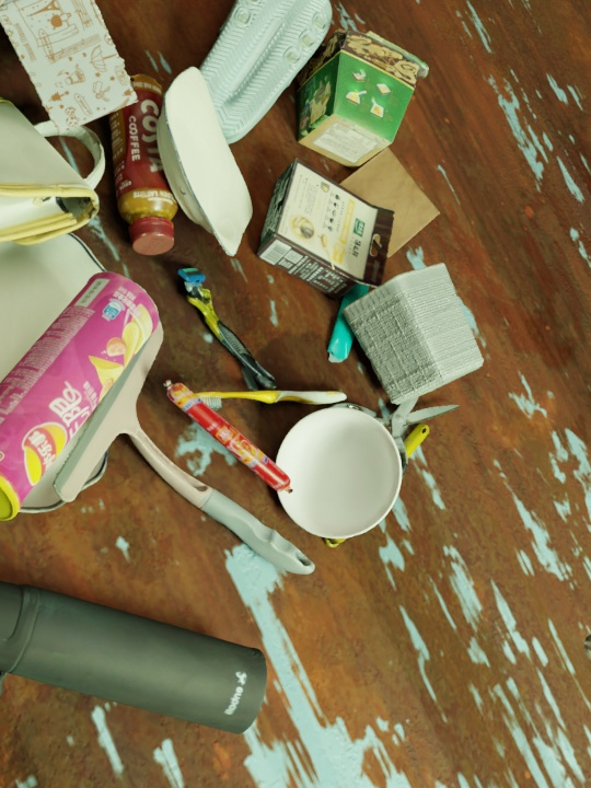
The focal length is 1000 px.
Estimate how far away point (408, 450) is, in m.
0.98
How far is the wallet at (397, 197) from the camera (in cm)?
114.8
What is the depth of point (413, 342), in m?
0.98
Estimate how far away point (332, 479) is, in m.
0.90
